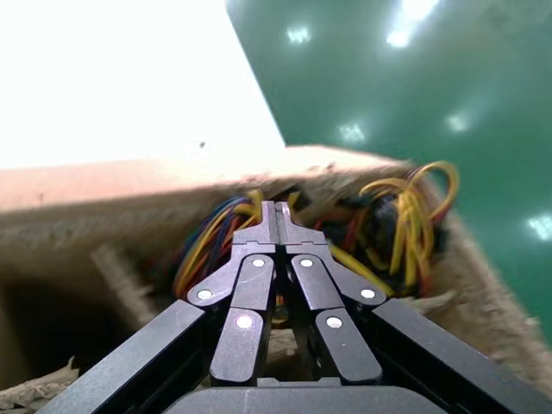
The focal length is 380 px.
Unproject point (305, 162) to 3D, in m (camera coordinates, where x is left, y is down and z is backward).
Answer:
(-0.020, -0.031, -0.268)

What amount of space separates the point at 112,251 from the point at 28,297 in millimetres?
70

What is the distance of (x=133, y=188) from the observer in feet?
0.698

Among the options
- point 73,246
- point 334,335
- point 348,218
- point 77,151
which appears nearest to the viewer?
point 334,335

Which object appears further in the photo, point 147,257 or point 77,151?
point 77,151

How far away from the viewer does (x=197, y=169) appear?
246mm

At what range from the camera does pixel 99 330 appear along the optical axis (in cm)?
29.8

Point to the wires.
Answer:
(398,216)

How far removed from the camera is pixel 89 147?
0.538 metres

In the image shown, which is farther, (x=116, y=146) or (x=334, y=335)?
(x=116, y=146)

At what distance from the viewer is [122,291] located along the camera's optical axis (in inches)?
8.23

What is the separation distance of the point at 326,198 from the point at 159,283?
4.93 inches

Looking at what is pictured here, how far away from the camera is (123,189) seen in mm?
212

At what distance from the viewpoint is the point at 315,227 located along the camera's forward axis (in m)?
0.271

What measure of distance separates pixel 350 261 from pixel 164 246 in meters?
0.119

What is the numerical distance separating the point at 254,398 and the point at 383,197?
8.03 inches

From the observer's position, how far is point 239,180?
0.232 m

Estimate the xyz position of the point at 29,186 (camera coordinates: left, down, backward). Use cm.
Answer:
(14.2, -1.2, -20.6)
